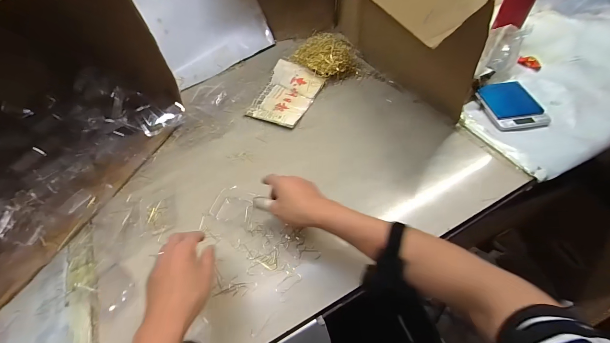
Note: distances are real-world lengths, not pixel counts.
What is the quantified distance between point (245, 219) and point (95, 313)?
0.265 metres

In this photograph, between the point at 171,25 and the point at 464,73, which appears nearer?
the point at 464,73

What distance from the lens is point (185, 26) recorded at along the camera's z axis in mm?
795

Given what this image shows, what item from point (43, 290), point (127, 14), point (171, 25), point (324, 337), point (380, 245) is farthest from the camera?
point (171, 25)

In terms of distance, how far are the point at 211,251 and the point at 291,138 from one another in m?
0.305

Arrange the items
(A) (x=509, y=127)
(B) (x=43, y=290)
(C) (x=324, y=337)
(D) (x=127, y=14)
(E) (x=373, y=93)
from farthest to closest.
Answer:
(E) (x=373, y=93), (A) (x=509, y=127), (D) (x=127, y=14), (B) (x=43, y=290), (C) (x=324, y=337)

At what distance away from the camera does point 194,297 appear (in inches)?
12.34

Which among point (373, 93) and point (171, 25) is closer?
point (373, 93)

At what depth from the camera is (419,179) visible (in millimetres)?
525

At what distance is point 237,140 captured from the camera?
62.2 centimetres

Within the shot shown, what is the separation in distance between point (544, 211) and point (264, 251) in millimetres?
1227

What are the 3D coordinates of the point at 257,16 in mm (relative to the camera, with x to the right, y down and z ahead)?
(-142, -467, 823)

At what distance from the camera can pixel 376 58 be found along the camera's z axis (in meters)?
0.739

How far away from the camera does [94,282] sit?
1.500 ft

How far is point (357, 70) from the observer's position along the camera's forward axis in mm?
724

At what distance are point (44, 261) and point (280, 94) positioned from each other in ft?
1.872

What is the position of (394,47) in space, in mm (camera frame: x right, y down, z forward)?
(206, -286, 630)

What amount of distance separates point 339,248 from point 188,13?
30.46 inches

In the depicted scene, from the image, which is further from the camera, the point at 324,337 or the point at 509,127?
the point at 509,127

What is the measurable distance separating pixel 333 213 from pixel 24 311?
1.704ft

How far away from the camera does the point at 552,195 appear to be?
1070 millimetres

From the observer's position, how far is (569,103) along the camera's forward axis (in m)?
0.620

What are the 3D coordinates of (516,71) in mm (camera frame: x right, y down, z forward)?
(553, -261, 716)
